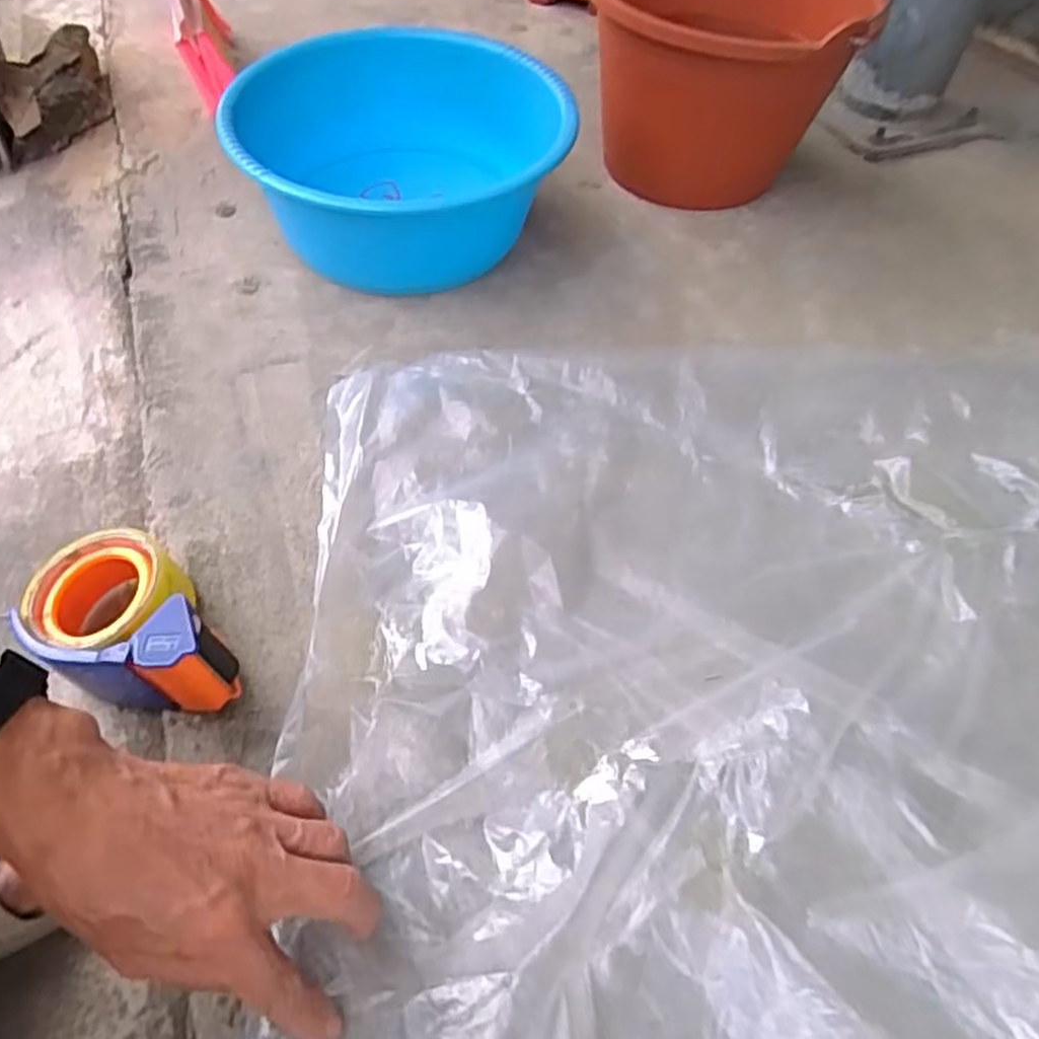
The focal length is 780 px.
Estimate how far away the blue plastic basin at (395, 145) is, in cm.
74.5
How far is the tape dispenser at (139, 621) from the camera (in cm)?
47.2
